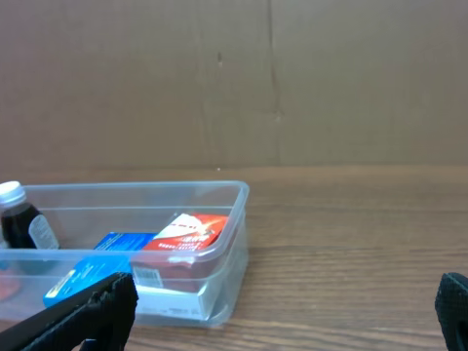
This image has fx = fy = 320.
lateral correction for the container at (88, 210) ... left: 26 centimetres
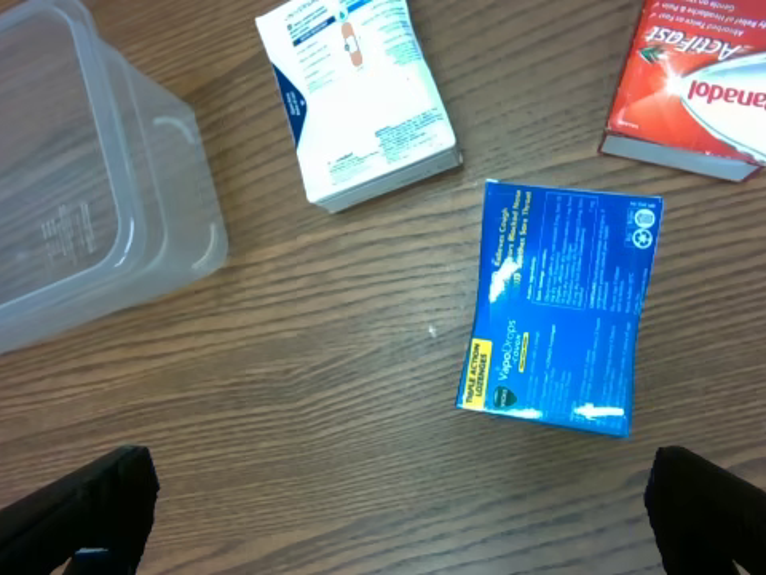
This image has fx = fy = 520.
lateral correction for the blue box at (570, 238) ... right: 8 centimetres
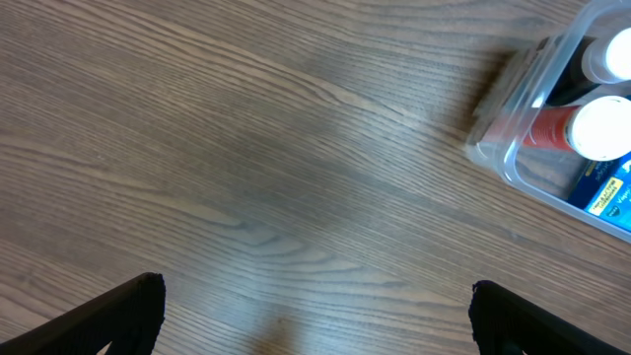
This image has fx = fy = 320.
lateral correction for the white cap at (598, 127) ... right: 15 centimetres
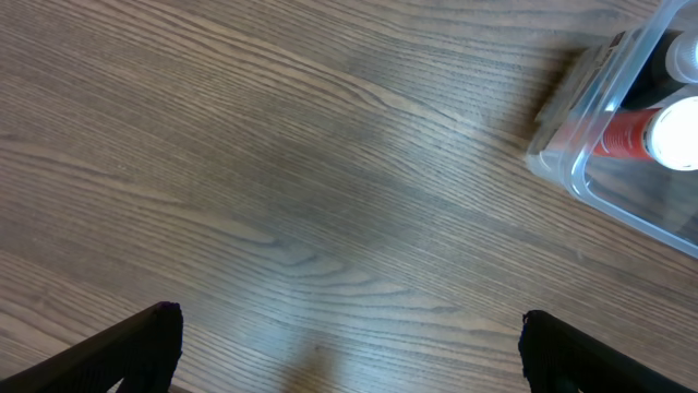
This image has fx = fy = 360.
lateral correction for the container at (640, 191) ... right: 25 centimetres
